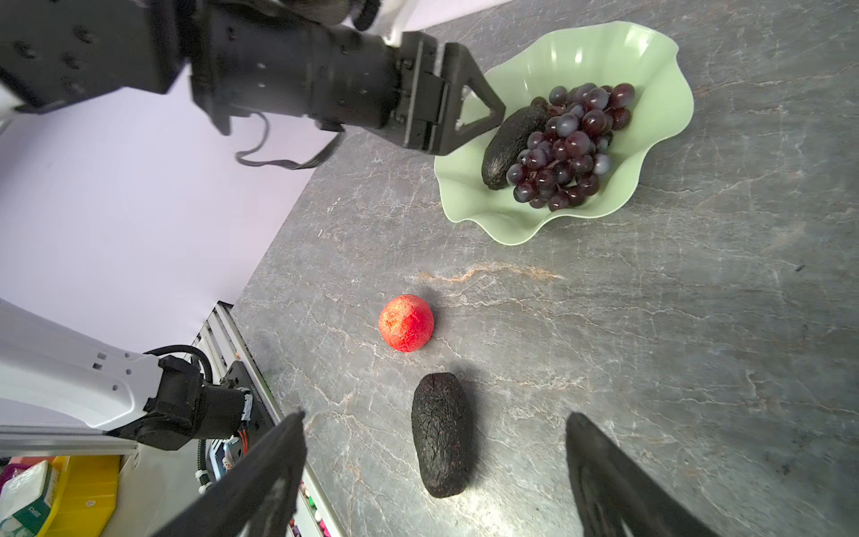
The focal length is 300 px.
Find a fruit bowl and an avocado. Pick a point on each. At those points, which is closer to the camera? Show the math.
Fruit bowl: at (613, 53), depth ≈ 28.0 cm
Avocado: at (443, 420), depth ≈ 24.0 cm
Compare the depths: 24.0 < 28.0
Closer to the camera: avocado
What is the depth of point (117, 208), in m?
0.543
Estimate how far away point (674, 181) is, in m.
0.254
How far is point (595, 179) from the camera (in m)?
0.253
